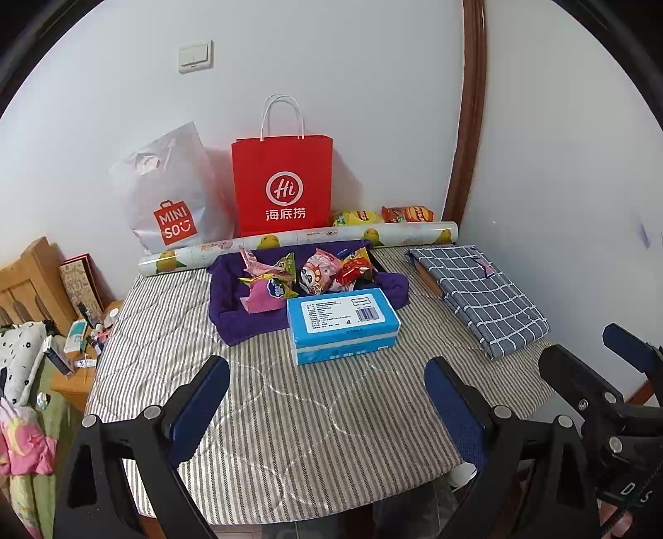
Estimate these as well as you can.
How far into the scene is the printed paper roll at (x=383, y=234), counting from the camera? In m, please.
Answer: 0.624m
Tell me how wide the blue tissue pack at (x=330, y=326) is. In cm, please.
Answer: 9.8cm
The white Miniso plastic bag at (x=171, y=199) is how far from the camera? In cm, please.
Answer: 45.2cm
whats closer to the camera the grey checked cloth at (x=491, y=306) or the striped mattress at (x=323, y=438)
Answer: The striped mattress
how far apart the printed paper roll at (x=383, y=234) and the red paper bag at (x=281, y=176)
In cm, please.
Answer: 28.6cm
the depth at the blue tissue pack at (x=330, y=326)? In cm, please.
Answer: 34.8cm
